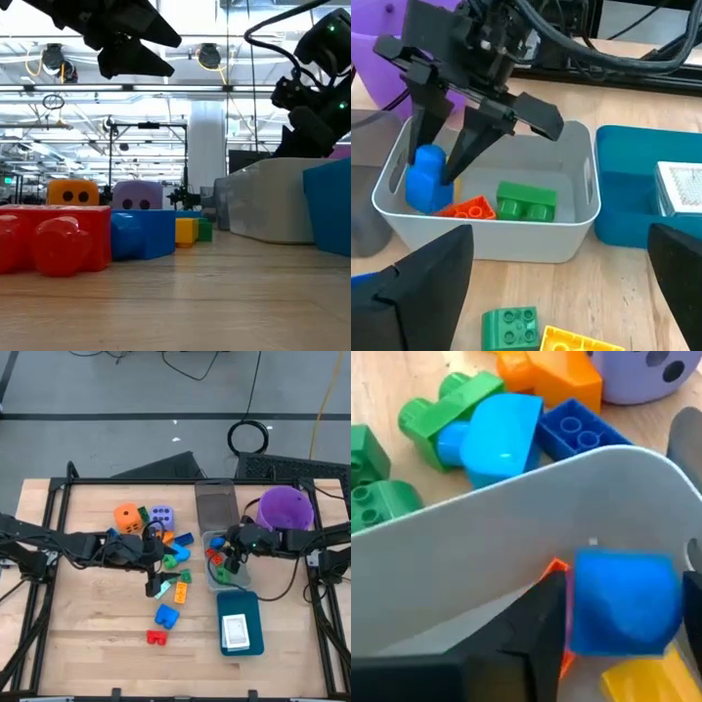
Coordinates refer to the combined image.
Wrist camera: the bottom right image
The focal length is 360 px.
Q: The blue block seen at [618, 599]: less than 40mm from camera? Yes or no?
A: No
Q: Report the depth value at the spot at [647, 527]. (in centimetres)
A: About 15.0cm
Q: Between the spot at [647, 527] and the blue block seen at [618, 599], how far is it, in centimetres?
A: About 6.7cm
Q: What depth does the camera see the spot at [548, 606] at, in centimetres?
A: About 8.0cm
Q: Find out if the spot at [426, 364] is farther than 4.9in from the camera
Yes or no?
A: Yes
